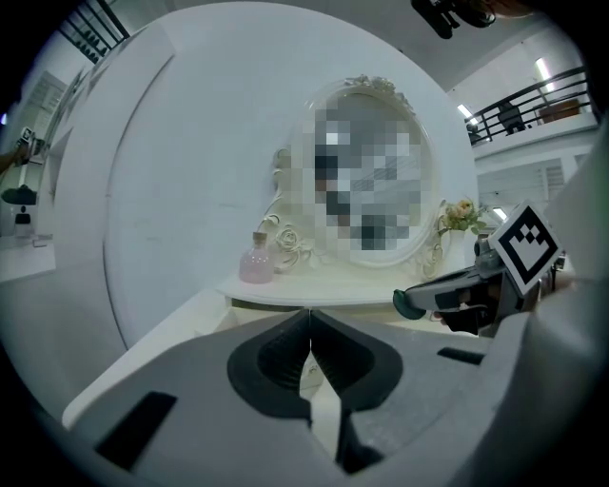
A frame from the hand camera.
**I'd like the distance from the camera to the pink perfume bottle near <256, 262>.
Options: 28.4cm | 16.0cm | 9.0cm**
28.4cm

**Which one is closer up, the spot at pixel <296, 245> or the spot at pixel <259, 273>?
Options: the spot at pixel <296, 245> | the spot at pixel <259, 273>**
the spot at pixel <259, 273>

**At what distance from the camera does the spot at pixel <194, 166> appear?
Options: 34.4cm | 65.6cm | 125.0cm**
34.4cm

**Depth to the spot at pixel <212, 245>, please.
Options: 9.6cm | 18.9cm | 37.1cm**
37.1cm

